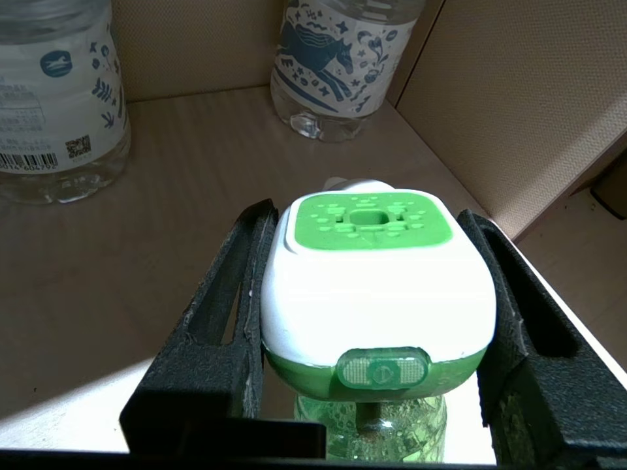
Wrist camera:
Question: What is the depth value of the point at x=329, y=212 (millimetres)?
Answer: The depth is 99 millimetres.

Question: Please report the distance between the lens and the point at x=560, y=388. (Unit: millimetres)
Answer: Roughly 67 millimetres.

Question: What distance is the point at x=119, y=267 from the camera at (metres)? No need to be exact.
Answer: Estimated at 0.18 metres.

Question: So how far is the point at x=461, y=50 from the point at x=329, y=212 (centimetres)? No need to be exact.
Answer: About 19 centimetres.

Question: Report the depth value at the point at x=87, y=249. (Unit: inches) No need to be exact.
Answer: The point at x=87, y=249 sits about 7 inches away.

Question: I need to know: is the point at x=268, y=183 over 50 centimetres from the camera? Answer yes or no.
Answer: No

